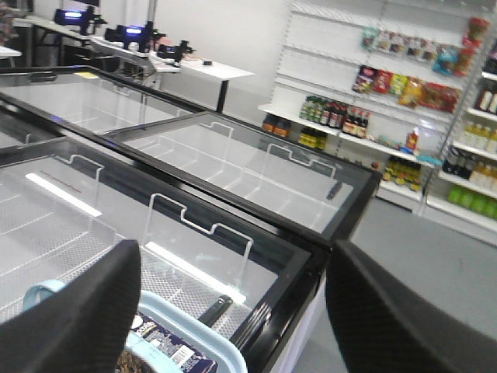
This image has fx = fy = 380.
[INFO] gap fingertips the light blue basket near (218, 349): 36.2 cm
